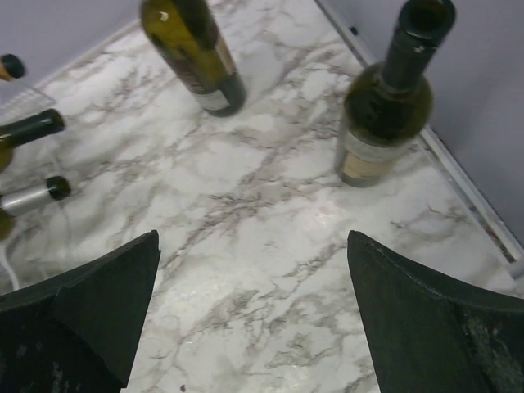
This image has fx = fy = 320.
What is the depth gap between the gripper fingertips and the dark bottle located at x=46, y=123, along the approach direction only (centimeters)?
Roughly 23.7 centimeters ahead of the tips.
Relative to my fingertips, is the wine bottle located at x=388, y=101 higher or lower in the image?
In the image, the wine bottle located at x=388, y=101 appears higher than the fingertips.
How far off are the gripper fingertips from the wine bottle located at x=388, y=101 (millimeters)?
I estimate 167 millimeters.
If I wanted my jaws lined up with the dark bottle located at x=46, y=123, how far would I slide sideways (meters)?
0.257 meters to the left.
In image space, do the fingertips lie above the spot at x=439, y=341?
Yes.
